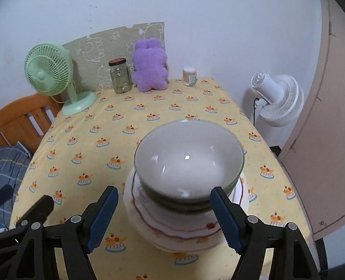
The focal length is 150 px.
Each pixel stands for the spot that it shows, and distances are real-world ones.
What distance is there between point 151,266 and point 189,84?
2.015 feet

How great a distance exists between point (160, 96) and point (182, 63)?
22.6cm

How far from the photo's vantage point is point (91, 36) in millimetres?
459

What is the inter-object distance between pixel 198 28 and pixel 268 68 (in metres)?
0.46

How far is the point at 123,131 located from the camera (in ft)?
1.33

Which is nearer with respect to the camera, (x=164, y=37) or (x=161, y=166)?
(x=161, y=166)

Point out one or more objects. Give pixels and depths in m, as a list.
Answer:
- white floor fan [277, 99]: 0.568 m

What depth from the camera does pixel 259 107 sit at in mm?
651

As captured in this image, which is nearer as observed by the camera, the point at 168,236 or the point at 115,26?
the point at 168,236

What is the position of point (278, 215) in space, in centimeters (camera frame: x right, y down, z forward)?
(21.4, 14.2, 21.6)

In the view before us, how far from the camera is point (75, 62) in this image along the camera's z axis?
516mm

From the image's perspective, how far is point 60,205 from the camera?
237mm

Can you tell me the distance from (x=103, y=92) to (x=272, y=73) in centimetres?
91.4

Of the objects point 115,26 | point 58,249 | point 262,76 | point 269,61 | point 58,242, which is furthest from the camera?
point 269,61

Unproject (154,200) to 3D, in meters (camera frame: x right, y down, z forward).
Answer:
(-0.018, 0.065, 0.150)

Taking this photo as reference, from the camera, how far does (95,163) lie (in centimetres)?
32.4

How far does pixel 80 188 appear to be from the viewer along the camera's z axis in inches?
10.75

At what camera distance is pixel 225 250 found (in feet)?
0.60
